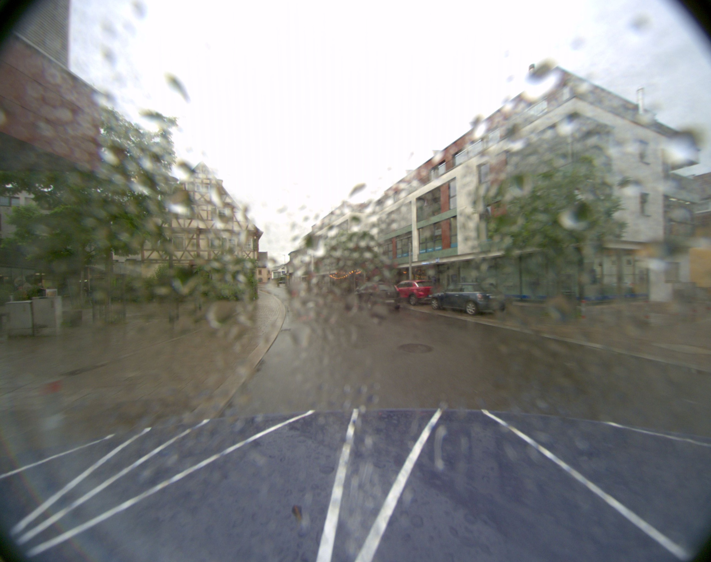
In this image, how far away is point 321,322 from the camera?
10.2m

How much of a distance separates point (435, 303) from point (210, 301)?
1666cm

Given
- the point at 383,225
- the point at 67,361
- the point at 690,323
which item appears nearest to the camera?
the point at 67,361

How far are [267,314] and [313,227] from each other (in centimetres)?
3900

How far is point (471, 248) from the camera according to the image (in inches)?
682

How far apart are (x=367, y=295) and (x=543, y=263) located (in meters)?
10.8

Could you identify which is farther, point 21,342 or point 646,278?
point 646,278

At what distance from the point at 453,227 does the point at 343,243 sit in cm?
1147

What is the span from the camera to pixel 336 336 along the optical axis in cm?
749

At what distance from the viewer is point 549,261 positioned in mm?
14168

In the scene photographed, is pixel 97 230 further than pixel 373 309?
No

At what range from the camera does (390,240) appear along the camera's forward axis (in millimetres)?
27846

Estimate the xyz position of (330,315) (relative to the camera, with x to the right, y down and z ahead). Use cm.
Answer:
(-128, 152, 1196)

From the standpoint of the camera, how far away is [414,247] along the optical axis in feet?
76.5

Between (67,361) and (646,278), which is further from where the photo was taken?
(646,278)

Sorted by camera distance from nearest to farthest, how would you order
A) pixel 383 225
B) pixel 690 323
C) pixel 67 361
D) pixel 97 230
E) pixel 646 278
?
1. pixel 67 361
2. pixel 97 230
3. pixel 690 323
4. pixel 646 278
5. pixel 383 225

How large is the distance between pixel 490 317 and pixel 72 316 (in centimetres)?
1548

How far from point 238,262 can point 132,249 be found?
8.60 metres

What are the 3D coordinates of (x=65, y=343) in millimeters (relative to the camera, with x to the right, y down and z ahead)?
(-8013, 1637, 6858)

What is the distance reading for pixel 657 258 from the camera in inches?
612

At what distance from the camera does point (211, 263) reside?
24756 mm

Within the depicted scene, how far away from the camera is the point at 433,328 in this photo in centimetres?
872

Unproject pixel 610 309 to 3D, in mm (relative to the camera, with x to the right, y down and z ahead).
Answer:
(12526, 1292, 12326)
